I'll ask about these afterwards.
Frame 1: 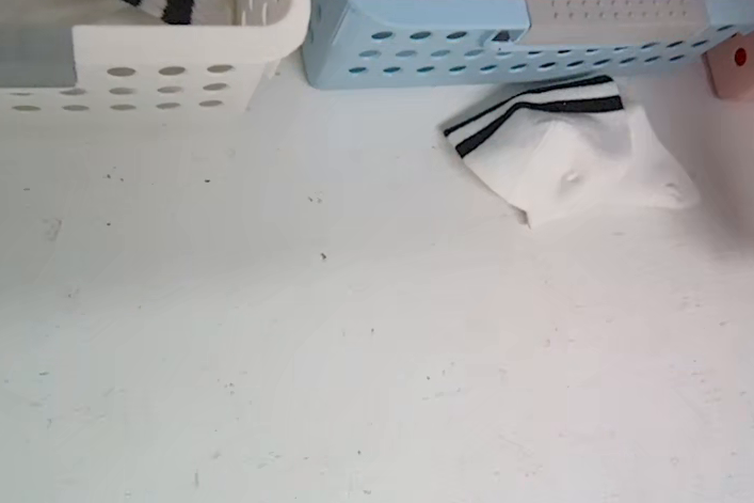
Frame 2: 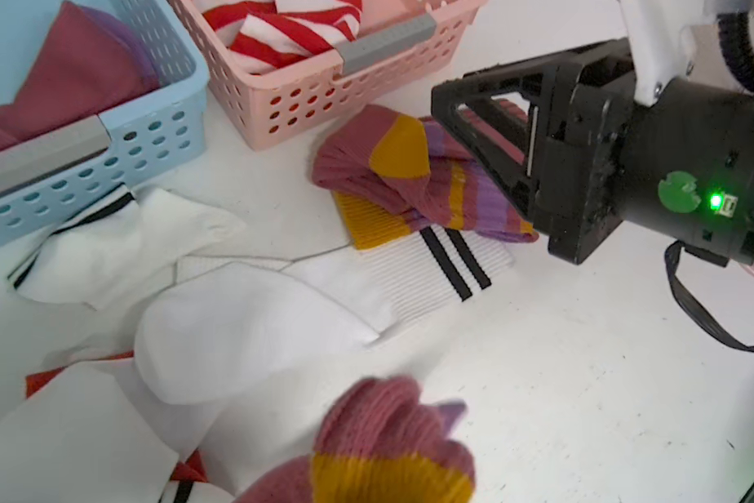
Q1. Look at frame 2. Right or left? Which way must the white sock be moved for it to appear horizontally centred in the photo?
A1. Right.

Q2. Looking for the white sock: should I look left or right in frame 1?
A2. Right.

